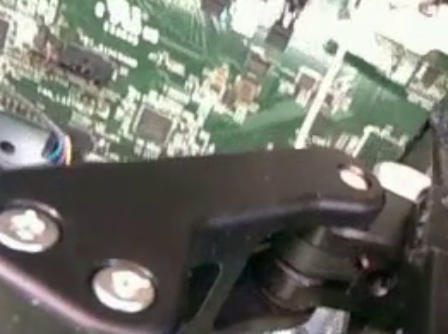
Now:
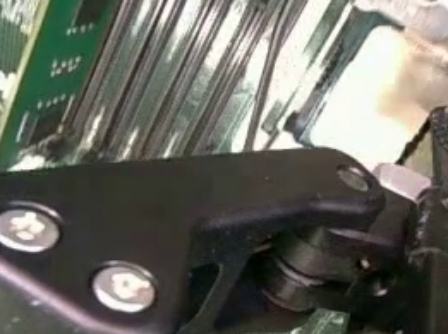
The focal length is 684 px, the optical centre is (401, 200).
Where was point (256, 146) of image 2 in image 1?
out of view
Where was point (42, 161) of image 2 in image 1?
out of view
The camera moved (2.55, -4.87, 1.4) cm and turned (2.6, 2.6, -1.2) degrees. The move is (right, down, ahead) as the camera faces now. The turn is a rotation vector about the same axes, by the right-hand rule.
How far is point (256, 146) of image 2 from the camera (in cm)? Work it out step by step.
Match in image 1: out of view, so can't triangulate
Depth by eye: about 18.8 cm
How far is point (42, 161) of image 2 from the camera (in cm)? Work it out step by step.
Match in image 1: out of view, so can't triangulate
Depth by eye: about 17.6 cm
